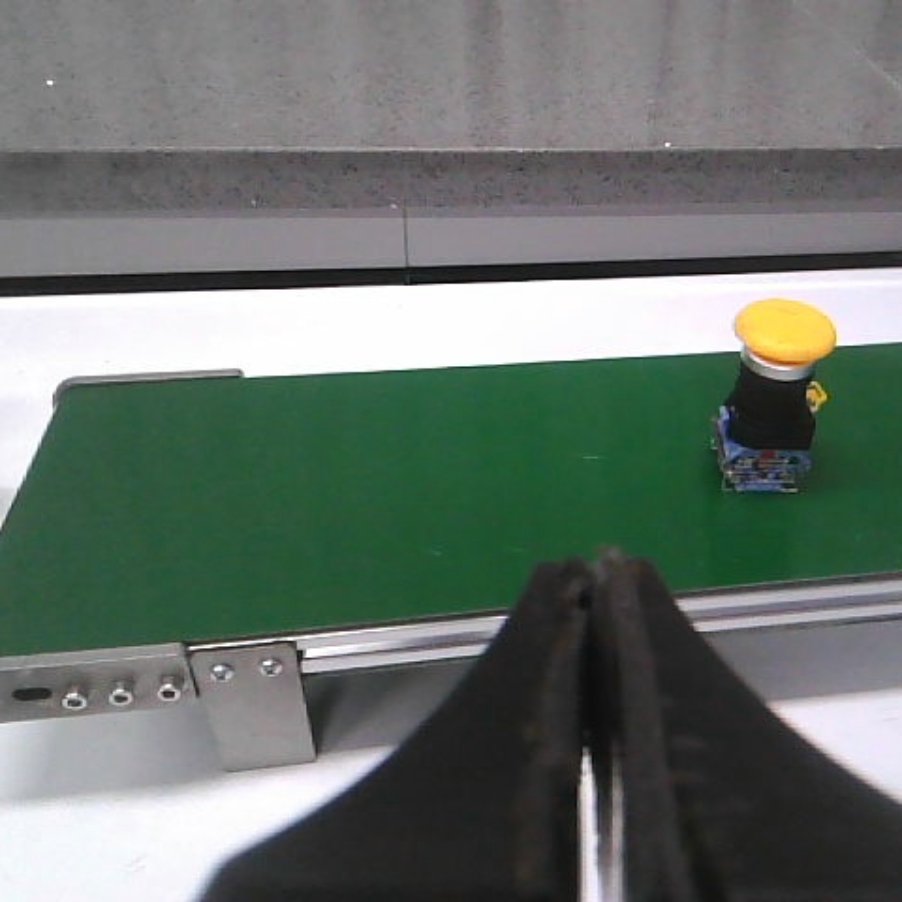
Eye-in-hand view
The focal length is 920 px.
(1) How wide does the hand have to open to take the yellow button, in centimeters?
Solution: 3.7 centimeters.
